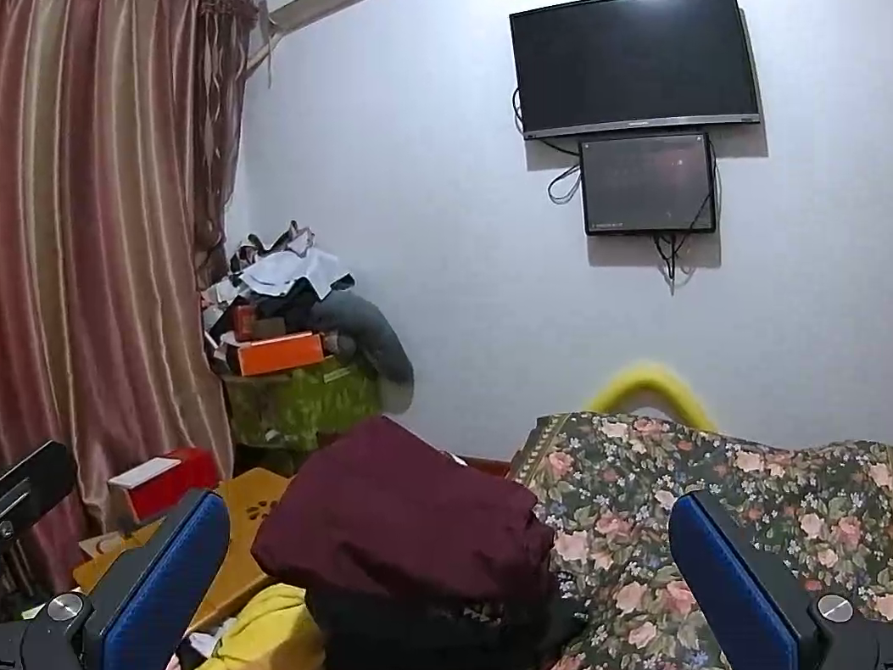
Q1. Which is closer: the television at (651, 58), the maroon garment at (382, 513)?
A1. The maroon garment

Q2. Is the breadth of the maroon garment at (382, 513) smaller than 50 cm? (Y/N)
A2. Y

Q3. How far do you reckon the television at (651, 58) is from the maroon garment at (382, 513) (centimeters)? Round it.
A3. 131 cm

